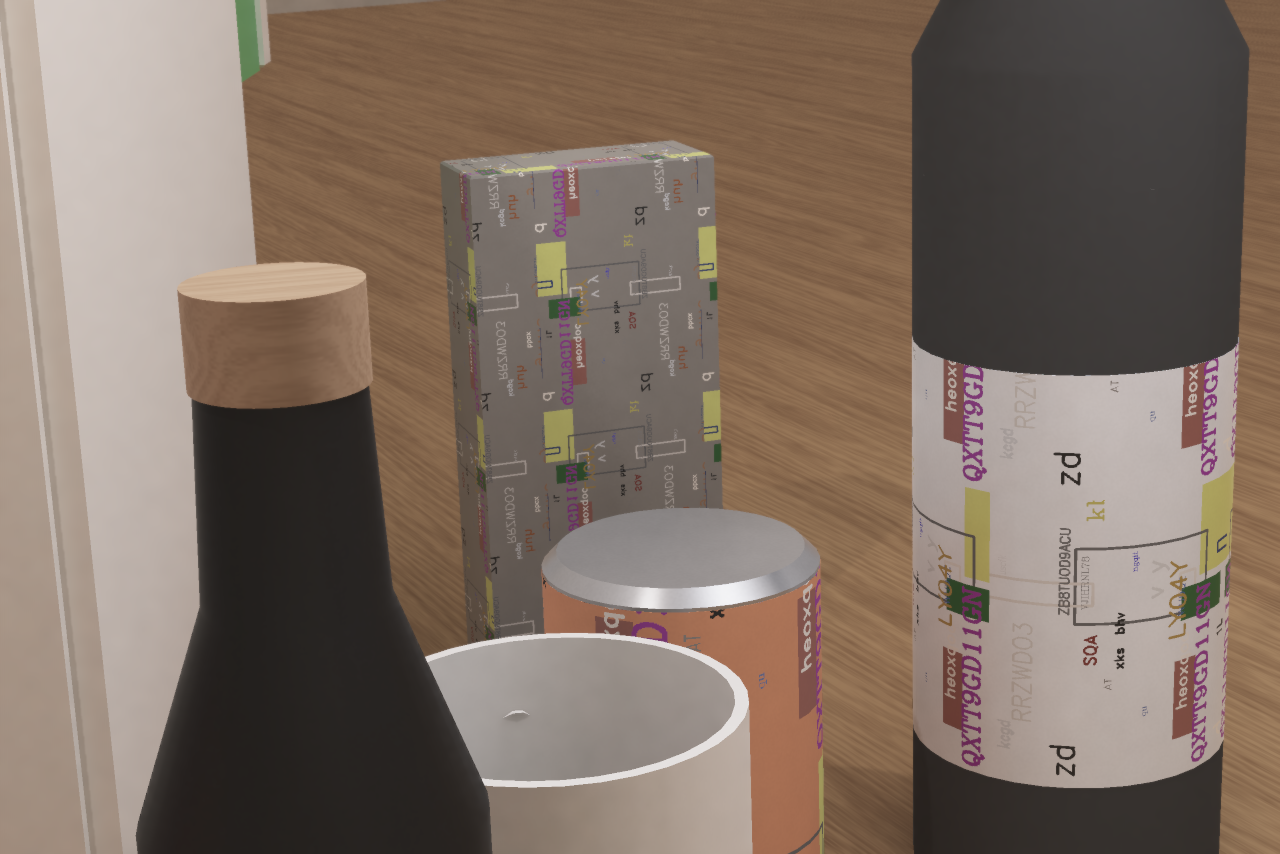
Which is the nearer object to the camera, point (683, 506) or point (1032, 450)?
point (1032, 450)

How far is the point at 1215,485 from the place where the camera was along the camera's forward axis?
61.4 centimetres

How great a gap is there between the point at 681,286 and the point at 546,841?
34.0cm

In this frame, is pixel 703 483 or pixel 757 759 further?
pixel 703 483

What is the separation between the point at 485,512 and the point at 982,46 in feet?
0.89

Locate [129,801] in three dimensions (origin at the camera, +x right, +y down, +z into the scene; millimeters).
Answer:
(-121, 89, 545)

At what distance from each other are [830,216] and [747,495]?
2.149ft

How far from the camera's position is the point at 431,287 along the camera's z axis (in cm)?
145.4

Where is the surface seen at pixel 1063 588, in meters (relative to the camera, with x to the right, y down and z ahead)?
(0.112, 0.043, 0.607)

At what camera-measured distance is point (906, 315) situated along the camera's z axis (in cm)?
133.6

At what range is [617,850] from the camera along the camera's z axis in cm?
47.0

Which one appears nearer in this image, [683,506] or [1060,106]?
[1060,106]

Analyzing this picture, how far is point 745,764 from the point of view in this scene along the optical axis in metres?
0.50

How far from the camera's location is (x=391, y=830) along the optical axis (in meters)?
0.37

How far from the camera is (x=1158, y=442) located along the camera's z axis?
59.8cm

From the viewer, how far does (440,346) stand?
4.271 feet

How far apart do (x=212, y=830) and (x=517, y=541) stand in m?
0.41

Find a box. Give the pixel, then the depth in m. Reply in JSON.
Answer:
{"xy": [576, 354], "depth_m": 0.771}
